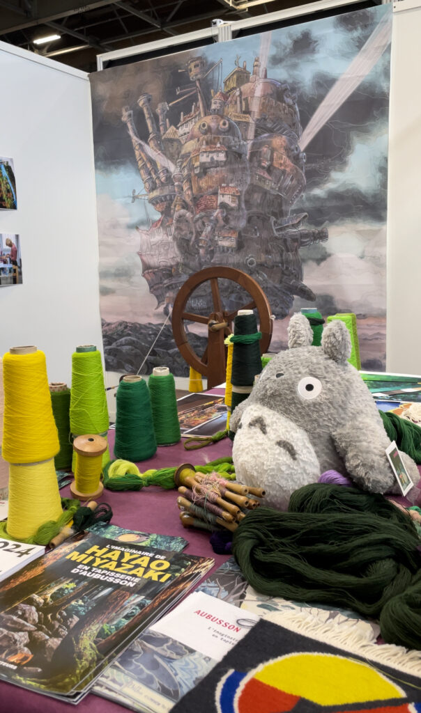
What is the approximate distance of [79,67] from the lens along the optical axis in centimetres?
823

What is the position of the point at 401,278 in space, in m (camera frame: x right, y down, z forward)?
(1.09, -0.45, 3.14)

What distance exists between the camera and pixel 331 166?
323cm

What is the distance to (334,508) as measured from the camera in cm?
87

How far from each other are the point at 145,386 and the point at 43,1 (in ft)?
21.3

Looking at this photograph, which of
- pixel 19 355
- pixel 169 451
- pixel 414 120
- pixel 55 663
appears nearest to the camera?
pixel 55 663

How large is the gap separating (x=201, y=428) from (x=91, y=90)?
3.43 meters

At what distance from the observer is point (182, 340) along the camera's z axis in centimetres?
301

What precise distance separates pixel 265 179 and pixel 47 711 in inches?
128

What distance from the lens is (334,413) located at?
1013 millimetres

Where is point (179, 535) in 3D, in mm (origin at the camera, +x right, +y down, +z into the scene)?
(-57, 329, 1008)

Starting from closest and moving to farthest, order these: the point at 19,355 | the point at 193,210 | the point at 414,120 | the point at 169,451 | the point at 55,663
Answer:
the point at 55,663
the point at 19,355
the point at 169,451
the point at 414,120
the point at 193,210

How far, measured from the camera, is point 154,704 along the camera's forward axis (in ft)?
1.94

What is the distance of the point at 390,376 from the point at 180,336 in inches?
45.0

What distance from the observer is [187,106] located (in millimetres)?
3723

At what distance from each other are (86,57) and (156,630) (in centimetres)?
903

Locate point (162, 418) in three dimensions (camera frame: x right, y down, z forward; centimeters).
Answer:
(-13, 17, 151)

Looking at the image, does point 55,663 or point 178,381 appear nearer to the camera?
point 55,663

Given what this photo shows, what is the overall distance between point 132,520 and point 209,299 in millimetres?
2722

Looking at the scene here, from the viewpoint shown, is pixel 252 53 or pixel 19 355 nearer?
pixel 19 355

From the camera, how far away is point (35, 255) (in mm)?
3703

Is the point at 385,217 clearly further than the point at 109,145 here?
No

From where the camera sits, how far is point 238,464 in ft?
3.25
